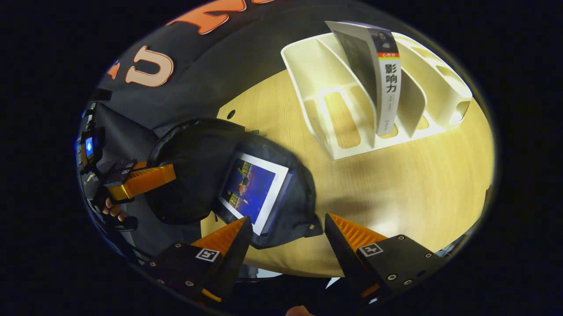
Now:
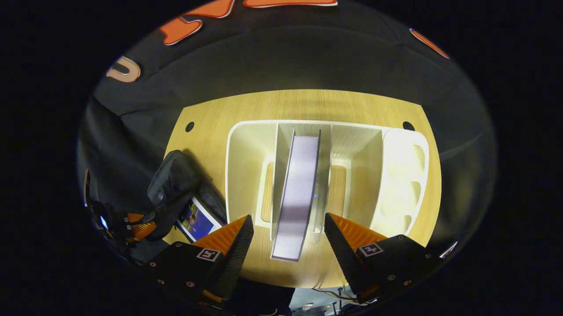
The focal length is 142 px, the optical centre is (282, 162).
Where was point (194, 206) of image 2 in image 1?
[245, 165]
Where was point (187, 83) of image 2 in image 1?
[221, 72]
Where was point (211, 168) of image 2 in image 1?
[262, 129]
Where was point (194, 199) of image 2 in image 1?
[243, 155]
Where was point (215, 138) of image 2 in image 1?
[261, 107]
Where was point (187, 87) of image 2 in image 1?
[222, 77]
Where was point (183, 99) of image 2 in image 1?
[219, 93]
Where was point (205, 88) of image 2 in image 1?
[239, 75]
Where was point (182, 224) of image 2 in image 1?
[227, 201]
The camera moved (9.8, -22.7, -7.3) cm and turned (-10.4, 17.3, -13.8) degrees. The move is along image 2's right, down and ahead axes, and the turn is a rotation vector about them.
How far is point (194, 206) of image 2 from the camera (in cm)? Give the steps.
Same point in image 1: (245, 165)
Lens distortion: too large to triangulate
Estimated depth ~ 34.7 cm
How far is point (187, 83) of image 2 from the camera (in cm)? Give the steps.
Same point in image 1: (221, 72)
Lens distortion: too large to triangulate
Estimated depth ~ 34.0 cm
